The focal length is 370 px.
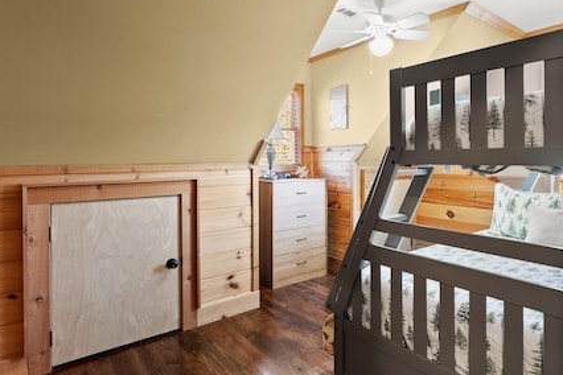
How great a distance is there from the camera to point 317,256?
11.9 feet

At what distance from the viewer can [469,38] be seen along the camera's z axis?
9.68 feet

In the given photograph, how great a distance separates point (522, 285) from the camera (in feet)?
3.80

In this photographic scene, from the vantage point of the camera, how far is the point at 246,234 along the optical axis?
289 centimetres

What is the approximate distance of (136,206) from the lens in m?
2.41

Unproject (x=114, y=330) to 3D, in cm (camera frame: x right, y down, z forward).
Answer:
(-100, 86, 239)

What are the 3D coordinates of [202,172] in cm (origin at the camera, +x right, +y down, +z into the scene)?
(-54, -11, 264)

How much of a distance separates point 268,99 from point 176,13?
86 centimetres

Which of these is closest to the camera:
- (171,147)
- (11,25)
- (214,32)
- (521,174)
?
(11,25)

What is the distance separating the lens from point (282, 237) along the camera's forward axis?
337 cm

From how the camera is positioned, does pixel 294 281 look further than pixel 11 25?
Yes

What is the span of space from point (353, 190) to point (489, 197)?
1269 millimetres

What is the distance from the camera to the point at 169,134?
2.33 metres

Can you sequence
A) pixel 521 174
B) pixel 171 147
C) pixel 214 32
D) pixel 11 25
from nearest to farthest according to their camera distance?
pixel 11 25 < pixel 214 32 < pixel 171 147 < pixel 521 174

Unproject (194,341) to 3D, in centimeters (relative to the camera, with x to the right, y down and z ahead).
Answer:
(-54, 97, 248)

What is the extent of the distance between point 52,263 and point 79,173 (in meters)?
0.51

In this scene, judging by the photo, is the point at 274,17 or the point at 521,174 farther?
the point at 521,174

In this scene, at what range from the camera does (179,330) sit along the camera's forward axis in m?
2.62

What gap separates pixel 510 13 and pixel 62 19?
3149mm

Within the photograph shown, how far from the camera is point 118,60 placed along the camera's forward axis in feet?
5.91

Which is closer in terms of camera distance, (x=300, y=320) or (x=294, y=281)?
(x=300, y=320)

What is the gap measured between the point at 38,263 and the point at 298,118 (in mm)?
2889

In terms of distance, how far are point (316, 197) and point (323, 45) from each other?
5.20 ft
